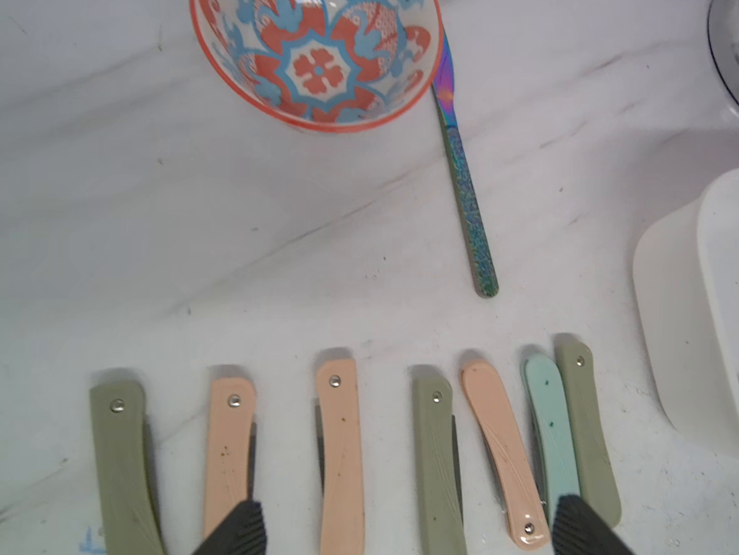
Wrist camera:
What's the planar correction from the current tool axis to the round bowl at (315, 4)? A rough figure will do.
5 cm to the left / 11 cm up

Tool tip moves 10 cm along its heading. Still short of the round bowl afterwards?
yes

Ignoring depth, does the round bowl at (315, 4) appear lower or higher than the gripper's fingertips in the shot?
higher

